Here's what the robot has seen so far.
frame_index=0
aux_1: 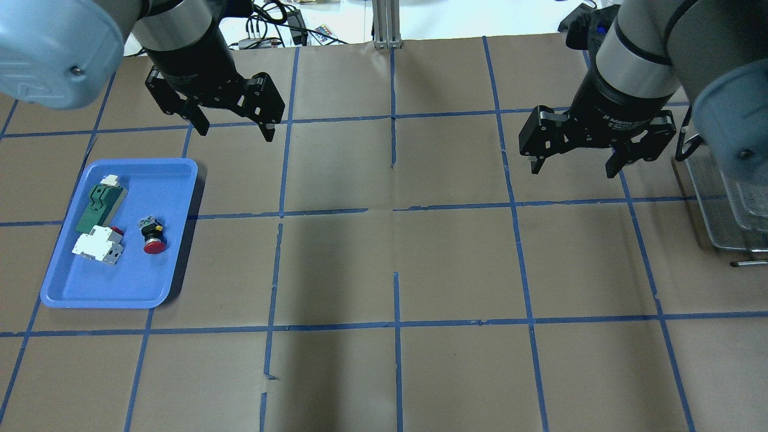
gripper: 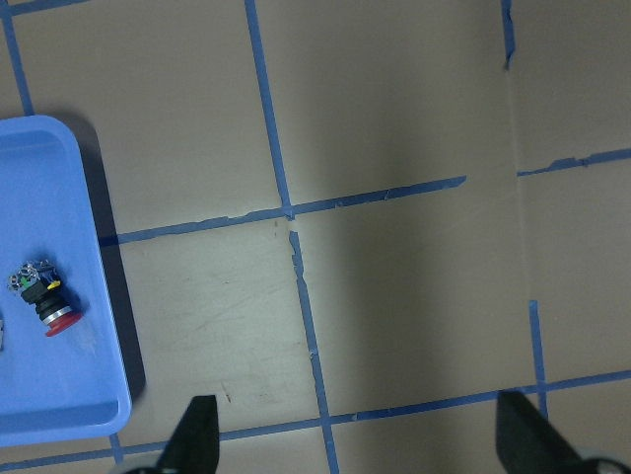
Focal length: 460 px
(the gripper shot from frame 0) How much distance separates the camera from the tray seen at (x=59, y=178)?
46.7 cm.

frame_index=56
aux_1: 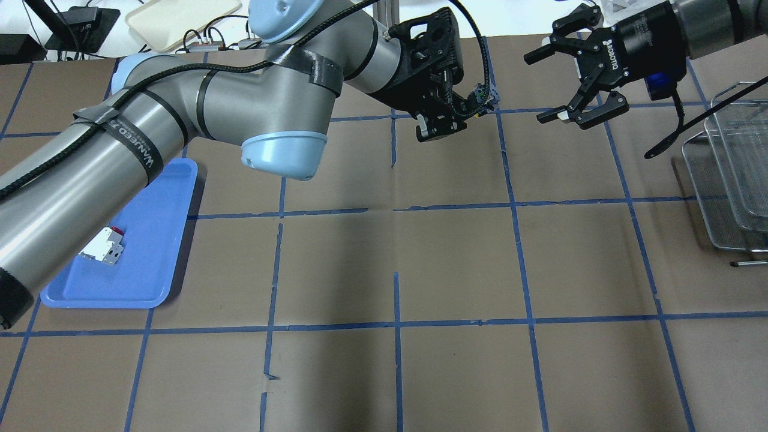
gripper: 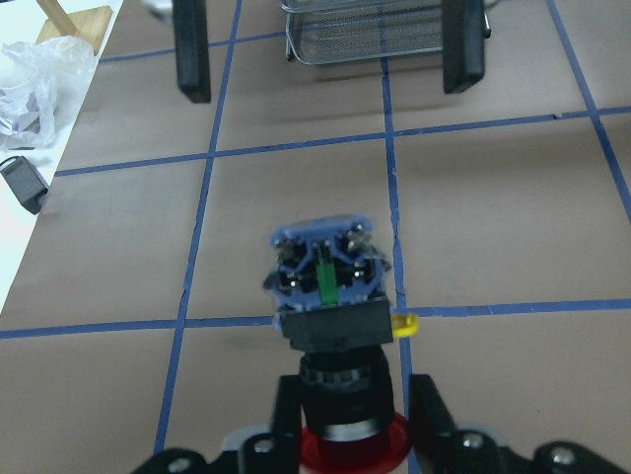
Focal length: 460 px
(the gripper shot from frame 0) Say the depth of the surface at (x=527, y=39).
44.6 cm.

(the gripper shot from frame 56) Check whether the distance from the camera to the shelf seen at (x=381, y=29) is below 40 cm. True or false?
False.

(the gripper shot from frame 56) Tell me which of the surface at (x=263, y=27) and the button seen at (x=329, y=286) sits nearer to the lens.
The button seen at (x=329, y=286).

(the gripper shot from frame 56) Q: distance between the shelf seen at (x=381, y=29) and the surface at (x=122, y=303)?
51.5 cm.

